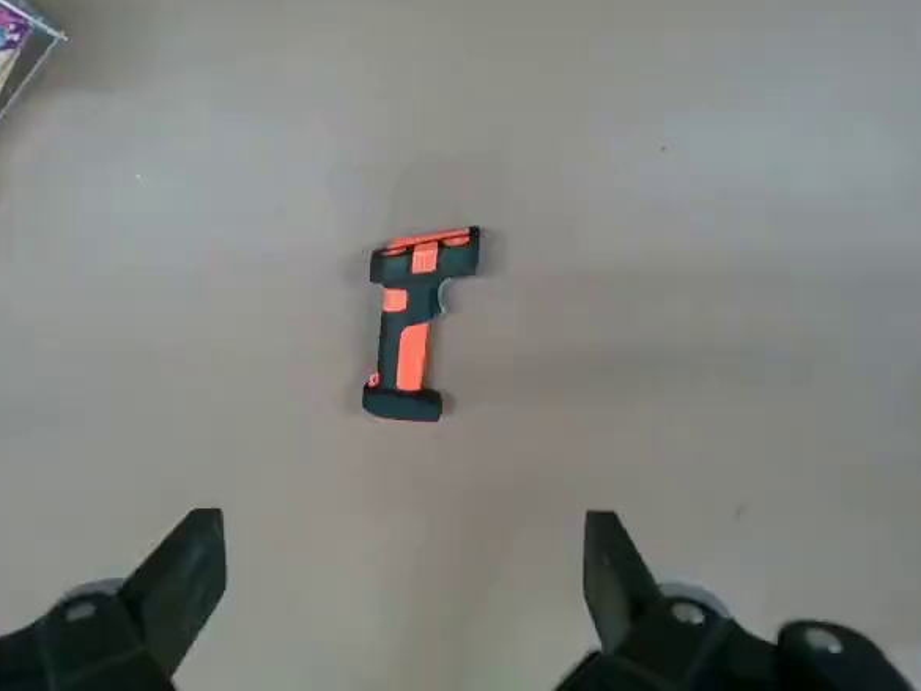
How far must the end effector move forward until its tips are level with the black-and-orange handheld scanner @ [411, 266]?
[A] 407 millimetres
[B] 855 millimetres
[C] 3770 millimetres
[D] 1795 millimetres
A
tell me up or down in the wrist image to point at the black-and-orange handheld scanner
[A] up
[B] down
A
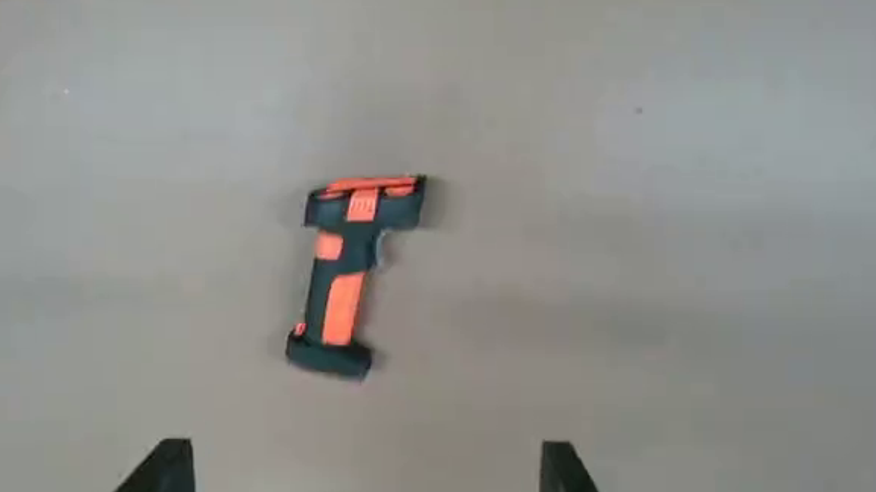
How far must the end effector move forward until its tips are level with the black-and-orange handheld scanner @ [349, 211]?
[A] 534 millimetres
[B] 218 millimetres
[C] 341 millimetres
C
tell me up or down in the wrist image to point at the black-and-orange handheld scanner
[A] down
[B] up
B
